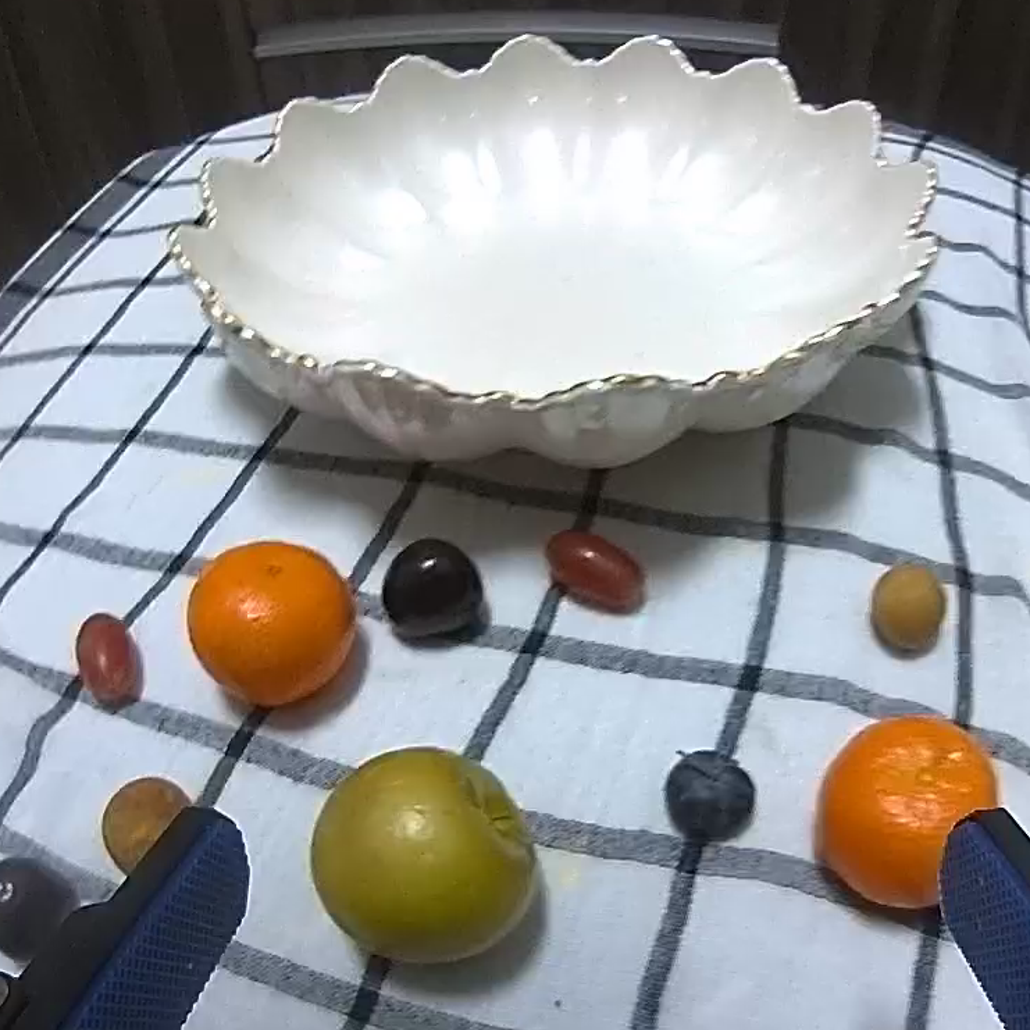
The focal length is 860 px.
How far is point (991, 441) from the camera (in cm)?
28.0
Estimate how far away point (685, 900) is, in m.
0.19
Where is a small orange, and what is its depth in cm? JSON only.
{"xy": [898, 806], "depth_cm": 16.9}
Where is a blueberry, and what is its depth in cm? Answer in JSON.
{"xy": [706, 791], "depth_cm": 19.3}
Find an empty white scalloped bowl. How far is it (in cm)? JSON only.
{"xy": [566, 423], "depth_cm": 21.4}
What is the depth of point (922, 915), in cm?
18.1
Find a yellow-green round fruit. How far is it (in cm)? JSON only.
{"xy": [426, 851], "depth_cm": 15.3}
